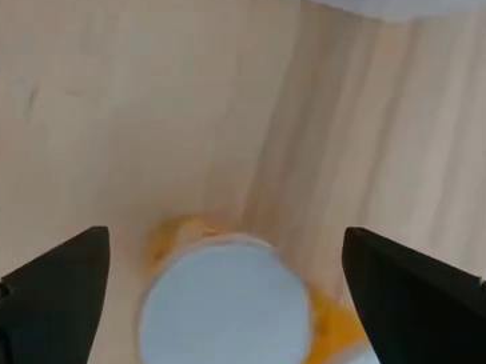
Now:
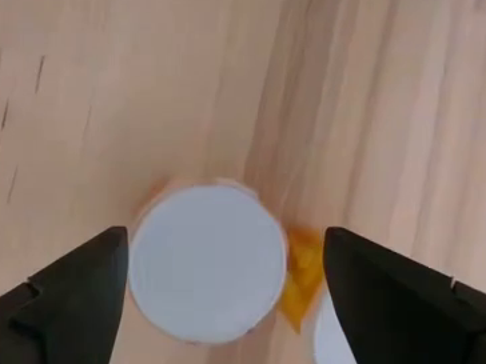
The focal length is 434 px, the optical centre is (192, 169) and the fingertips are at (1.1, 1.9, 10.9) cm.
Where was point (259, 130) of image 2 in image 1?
[261, 176]
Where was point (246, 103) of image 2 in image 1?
[248, 147]
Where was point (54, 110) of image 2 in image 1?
[44, 142]
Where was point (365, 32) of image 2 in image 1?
[377, 82]
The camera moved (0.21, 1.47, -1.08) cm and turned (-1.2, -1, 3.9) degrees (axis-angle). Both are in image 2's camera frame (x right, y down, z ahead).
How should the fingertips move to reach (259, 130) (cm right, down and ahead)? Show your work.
In image 1: (261, 176)
Lens distortion: small
Without the rotation = (261, 176) rotated by (1.2, 1, -3.9) degrees = (269, 162)
Disparity in y = 162 - 130 = 32 px
Pixels from centre = 162 - 169 = -7 px
Depth = (focal length × move down - pixels from centre × move ahead) / disparity = (434 × 1.47 - (-7) × (-1.08)) / 32 = (637.98 - 7.56) / 32 = 630.42 / 32 = 19.7 cm
Right of the camera = (x - centre x) × depth / focal length = (259 - 192) × 19.7 / 434 = 3.0 cm
Down from the camera = (y - centre y) × depth / focal length = (130 - 169) × 19.7 / 434 = -1.8 cm
Offset = (right, down, depth) - fingertips = (3.0, -1.8, 19.7) - (1.1, 1.9, 10.9) = (1.9, -3.7, 8.8) cm
Is that point where the fingertips would close? no
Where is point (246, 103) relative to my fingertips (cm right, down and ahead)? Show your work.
In image 1: (248, 147)
Lens distortion: small
Without the rotation = (248, 147) rotated by (1.2, 1, -3.9) degrees = (254, 134)
Disparity in y = 134 - 103 = 31 px
Pixels from centre = 134 - 169 = -35 px
Depth = (focal length × move down - pixels from centre × move ahead) / disparity = (434 × 1.47 - (-35) × (-1.08)) / 31 = (637.98 - 37.8) / 31 = 600.18 / 31 = 19.4 cm
Right of the camera = (x - centre x) × depth / focal length = (246 - 192) × 19.4 / 434 = 2.4 cm
Down from the camera = (y - centre y) × depth / focal length = (103 - 169) × 19.4 / 434 = -3.0 cm
Offset = (right, down, depth) - fingertips = (2.4, -3.0, 19.4) - (1.1, 1.9, 10.9) = (1.3, -4.9, 8.5) cm
Is that point where the fingertips would close? no
